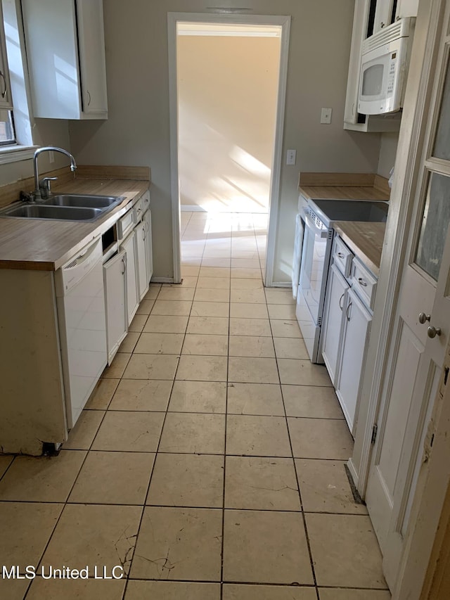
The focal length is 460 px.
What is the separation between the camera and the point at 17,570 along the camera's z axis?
5.05 feet

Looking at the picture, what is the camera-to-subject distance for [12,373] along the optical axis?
1.94 metres

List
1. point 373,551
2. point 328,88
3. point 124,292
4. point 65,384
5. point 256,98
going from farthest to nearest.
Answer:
1. point 256,98
2. point 328,88
3. point 124,292
4. point 65,384
5. point 373,551

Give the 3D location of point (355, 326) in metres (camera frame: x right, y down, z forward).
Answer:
(0.60, 0.12, 2.12)

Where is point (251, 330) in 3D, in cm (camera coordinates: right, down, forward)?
(19, 22, 334)

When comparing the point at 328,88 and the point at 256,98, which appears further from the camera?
the point at 256,98

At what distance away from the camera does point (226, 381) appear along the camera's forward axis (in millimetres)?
2691

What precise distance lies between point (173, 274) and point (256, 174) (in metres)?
3.60

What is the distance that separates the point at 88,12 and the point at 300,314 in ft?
8.32

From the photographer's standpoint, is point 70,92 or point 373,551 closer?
point 373,551

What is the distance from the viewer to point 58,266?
70.4 inches

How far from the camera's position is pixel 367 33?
3.12m

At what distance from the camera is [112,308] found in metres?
2.67

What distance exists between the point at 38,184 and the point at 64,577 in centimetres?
222

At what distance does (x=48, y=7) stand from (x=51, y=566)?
304 centimetres

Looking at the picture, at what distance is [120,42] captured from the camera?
139 inches

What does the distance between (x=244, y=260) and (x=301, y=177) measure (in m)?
1.31

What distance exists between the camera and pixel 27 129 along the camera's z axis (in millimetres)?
3051

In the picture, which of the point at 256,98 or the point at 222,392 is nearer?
the point at 222,392

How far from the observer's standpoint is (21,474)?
1954 millimetres

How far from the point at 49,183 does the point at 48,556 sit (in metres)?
2.32

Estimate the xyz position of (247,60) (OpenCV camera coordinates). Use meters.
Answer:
(0.33, -3.43, 6.65)

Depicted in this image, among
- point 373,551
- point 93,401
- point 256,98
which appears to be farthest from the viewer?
point 256,98
